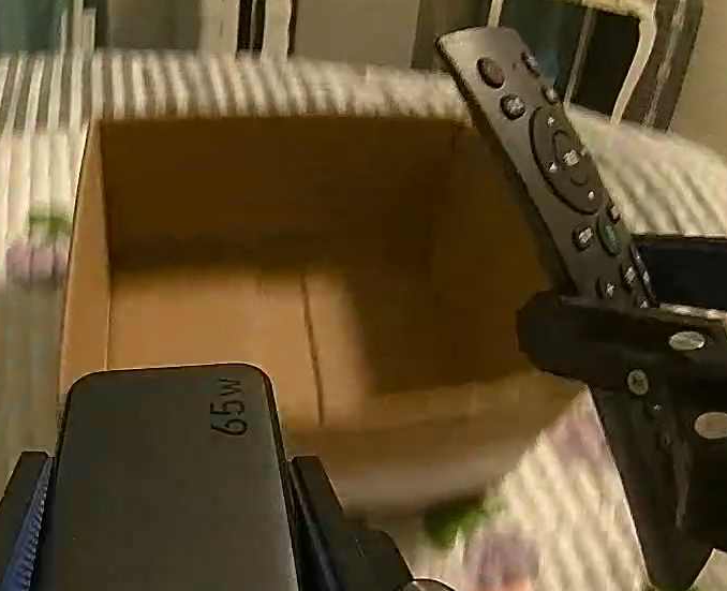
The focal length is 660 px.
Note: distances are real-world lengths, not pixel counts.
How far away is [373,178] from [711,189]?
0.953 ft

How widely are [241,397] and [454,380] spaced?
0.949 feet

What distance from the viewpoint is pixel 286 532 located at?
9.3cm

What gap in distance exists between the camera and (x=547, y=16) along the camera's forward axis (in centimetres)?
235.1

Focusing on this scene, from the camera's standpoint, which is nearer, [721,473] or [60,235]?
[721,473]

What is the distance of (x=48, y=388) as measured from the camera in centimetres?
32.5

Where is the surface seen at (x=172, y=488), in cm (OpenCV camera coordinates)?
(-2.9, 3.0, 9.7)

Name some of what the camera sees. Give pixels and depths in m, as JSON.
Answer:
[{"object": "remote", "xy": [548, 160], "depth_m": 0.150}, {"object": "open cardboard box", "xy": [193, 310], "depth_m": 0.384}]

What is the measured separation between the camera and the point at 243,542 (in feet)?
0.296

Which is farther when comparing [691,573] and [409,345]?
[409,345]

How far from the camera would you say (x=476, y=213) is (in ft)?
1.250

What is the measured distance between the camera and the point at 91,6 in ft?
6.265

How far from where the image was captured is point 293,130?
1.184 feet

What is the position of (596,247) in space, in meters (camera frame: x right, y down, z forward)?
(0.057, -0.011, 0.153)

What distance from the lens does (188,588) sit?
8.2 centimetres

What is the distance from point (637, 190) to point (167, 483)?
18.84 inches

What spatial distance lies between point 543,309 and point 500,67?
0.057 meters

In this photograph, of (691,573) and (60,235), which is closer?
(691,573)
